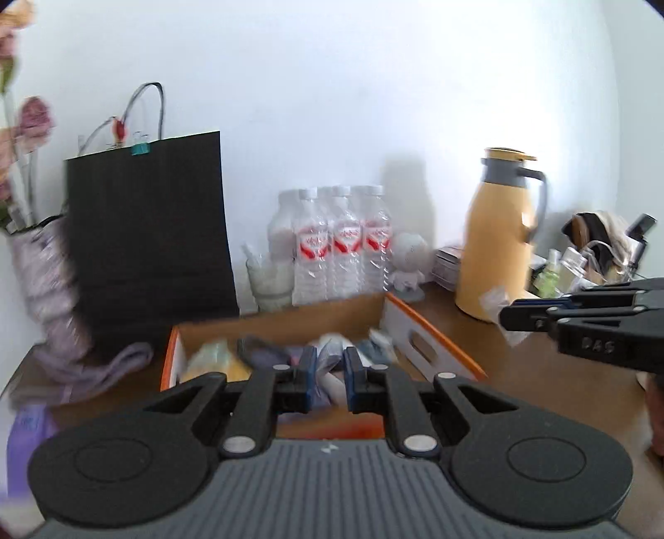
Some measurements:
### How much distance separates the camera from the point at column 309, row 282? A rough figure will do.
about 0.54 metres

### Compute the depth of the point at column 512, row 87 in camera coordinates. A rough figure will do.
about 0.59 metres

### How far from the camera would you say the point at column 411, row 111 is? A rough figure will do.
about 0.54 metres

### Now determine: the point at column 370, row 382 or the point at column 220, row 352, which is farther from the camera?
the point at column 220, row 352

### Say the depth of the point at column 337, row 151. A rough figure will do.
about 0.53 metres

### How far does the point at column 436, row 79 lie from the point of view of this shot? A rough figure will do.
about 0.53 metres

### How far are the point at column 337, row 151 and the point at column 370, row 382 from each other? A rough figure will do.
about 0.50 metres

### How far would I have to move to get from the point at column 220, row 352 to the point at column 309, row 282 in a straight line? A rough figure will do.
about 0.24 metres

